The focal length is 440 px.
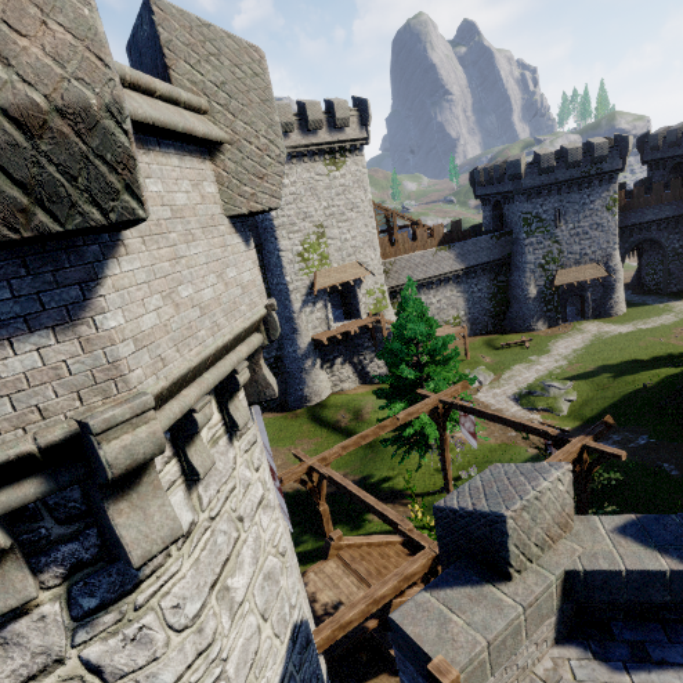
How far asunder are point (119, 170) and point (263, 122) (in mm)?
3269

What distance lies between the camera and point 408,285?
20.4 m

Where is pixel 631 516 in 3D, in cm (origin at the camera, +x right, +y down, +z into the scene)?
(384, 233, 591)

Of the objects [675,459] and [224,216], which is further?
[675,459]

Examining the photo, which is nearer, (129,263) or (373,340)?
(129,263)

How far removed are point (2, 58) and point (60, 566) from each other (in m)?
3.62

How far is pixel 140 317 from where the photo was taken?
11.7 ft

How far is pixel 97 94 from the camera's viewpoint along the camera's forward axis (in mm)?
2414

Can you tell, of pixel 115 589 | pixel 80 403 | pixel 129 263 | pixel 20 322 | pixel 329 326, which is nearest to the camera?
pixel 20 322

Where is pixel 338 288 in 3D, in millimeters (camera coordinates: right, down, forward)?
(-346, -4358, 36570)

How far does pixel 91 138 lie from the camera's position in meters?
2.48

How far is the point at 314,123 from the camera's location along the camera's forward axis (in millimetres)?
33500

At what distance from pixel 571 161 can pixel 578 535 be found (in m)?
45.2

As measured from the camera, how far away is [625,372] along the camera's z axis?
3313 cm

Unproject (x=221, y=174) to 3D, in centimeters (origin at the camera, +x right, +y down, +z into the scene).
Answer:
(-141, -195, 524)

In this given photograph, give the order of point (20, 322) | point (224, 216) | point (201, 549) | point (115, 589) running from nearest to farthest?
point (20, 322)
point (115, 589)
point (201, 549)
point (224, 216)

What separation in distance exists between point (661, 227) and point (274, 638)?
190ft

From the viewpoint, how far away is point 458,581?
5358 millimetres

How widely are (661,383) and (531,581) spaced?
30289 mm

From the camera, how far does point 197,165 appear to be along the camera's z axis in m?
4.82

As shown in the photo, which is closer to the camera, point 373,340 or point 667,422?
point 667,422

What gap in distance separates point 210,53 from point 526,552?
22.4ft

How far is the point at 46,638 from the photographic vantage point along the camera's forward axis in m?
3.58
